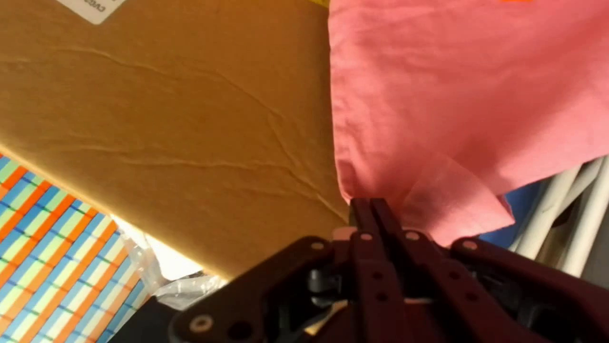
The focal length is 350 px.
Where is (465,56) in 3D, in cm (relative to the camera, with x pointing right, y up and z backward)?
(8.3, 6.1, -18.3)

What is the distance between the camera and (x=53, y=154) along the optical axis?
161 millimetres

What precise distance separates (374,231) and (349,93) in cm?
8.8

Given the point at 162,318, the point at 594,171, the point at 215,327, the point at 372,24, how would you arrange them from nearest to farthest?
the point at 215,327
the point at 372,24
the point at 162,318
the point at 594,171

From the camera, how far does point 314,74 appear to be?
0.21 m

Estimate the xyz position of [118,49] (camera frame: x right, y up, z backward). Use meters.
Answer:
(-0.097, 0.064, -0.181)

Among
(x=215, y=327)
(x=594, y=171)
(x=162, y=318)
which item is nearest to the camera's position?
(x=215, y=327)

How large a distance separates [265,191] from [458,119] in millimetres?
106

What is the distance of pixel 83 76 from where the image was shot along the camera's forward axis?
172 mm

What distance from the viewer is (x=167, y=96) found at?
0.599 feet

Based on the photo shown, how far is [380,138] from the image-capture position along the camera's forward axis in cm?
18.3

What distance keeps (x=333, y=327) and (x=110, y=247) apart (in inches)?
24.23

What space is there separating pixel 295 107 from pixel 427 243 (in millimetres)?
114

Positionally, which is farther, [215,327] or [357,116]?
[357,116]

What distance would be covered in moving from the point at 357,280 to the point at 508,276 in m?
0.05

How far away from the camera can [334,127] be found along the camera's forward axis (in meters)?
0.19

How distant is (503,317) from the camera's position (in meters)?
0.08

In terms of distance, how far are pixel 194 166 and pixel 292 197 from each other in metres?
0.05

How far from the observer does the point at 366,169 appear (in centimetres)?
18.2

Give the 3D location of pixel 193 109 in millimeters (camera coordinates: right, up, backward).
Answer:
(-60, 34, -185)

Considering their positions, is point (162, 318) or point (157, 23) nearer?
point (157, 23)

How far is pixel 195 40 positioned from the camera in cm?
19.5
